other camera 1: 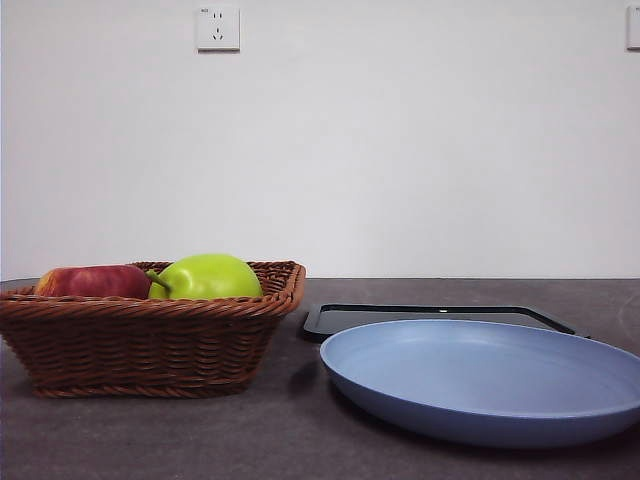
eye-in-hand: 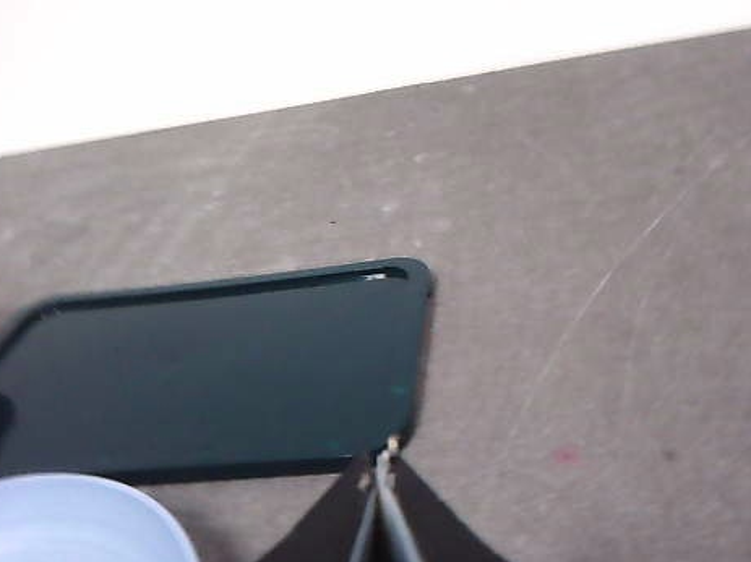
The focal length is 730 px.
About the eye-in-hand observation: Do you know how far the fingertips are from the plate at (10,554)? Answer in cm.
24.2
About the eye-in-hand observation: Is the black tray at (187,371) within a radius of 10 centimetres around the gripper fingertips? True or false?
False.
